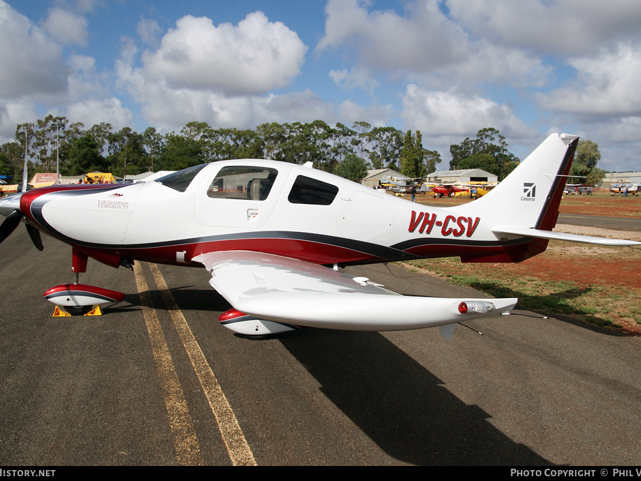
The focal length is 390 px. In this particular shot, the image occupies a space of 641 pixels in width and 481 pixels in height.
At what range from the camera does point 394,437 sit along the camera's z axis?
3130 mm

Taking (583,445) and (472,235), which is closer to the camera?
(583,445)

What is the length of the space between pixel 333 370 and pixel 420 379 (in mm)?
933

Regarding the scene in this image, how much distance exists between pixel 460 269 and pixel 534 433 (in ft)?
24.6

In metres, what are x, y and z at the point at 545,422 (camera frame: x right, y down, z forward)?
(1.98, 1.60, 3.40)

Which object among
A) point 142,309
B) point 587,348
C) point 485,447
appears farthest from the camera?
point 142,309

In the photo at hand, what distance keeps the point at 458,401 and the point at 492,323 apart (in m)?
2.65

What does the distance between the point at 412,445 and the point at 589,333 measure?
13.7 feet

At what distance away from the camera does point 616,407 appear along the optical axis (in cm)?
366

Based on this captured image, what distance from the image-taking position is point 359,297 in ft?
9.37

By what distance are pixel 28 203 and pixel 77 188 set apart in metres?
0.62

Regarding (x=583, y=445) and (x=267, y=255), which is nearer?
(x=583, y=445)

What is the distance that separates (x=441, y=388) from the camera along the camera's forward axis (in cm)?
396

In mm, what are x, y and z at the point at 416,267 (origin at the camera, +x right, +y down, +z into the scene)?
(2600, 736, 10451)

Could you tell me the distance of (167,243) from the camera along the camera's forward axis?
216 inches

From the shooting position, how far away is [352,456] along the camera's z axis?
2.88 metres

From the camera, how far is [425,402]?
3.67m

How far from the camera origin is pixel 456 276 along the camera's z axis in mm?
9118

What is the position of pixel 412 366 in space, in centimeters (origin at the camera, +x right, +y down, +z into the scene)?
(105, 144, 445)

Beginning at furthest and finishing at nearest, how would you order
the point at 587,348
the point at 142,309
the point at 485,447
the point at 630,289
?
the point at 630,289 → the point at 142,309 → the point at 587,348 → the point at 485,447

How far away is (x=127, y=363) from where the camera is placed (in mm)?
4198

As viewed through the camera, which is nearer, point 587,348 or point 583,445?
point 583,445

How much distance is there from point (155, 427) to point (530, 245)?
611 cm
